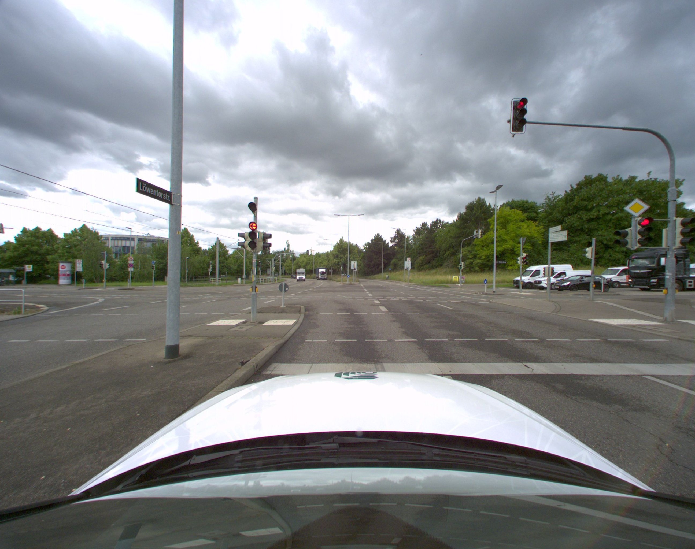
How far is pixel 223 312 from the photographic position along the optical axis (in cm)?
1052

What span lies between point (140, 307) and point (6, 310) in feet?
18.6

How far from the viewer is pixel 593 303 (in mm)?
12325

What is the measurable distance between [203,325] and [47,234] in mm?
76618

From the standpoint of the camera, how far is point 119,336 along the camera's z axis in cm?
663

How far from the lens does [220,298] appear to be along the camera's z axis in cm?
1748

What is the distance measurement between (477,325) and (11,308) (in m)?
20.8

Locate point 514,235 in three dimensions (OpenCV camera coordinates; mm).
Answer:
(27977, -6356, 44748)

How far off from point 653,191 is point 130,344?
62.9 meters

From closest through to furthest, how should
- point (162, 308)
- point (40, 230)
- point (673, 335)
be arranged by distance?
point (673, 335) < point (162, 308) < point (40, 230)

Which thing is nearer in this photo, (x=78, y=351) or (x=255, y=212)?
(x=78, y=351)

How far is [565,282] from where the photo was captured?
2261 cm

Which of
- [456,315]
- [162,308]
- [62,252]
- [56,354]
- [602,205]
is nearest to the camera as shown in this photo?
[56,354]

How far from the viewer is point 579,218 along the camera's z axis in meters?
43.7

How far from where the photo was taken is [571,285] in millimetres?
22130

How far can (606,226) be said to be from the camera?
4131 cm

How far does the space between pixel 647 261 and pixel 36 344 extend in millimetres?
37787

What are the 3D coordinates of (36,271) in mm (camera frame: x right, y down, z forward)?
(-63434, -197, 52206)

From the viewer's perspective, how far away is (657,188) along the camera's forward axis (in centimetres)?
3902

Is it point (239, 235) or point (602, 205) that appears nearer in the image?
point (239, 235)

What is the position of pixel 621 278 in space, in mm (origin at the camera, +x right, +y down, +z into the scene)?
(28819, 620, 27856)

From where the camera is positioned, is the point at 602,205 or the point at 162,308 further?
the point at 602,205

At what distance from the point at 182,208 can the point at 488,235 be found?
168ft
